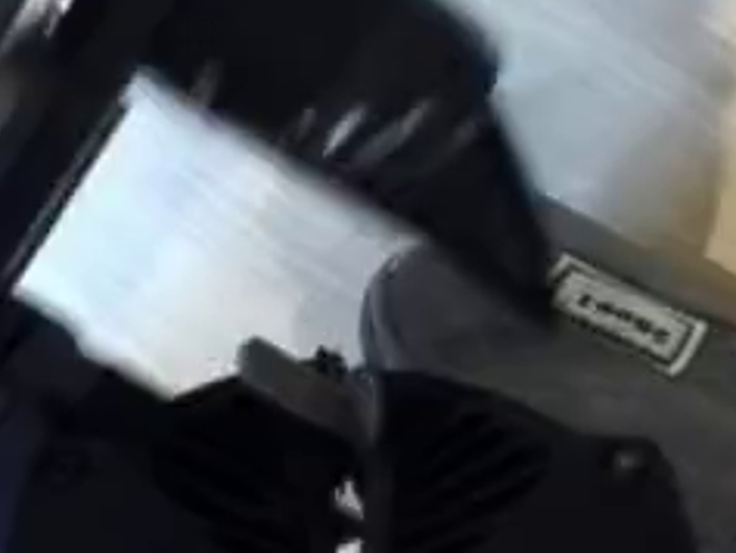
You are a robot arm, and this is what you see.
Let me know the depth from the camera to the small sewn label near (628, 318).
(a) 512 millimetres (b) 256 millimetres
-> b
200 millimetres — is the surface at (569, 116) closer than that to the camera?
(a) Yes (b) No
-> b
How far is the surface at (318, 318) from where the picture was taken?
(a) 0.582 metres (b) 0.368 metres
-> b
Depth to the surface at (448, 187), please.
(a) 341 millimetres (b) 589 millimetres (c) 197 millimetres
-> c
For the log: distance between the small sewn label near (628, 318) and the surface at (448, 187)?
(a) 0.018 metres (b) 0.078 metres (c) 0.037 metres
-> b
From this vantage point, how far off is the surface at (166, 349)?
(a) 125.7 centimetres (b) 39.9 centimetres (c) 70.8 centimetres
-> b
